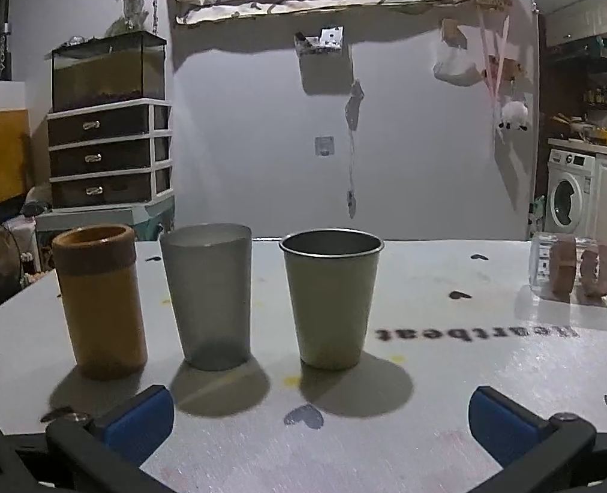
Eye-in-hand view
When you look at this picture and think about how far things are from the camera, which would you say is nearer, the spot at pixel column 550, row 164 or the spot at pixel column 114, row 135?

spot at pixel column 114, row 135

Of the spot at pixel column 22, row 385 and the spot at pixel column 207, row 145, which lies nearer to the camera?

spot at pixel column 22, row 385

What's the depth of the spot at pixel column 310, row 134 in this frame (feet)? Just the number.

4.3

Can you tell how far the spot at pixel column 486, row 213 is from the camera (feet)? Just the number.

4.3

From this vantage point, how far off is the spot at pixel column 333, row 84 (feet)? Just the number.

4.1

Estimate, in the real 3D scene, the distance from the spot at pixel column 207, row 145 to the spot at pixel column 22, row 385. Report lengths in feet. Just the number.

3.6

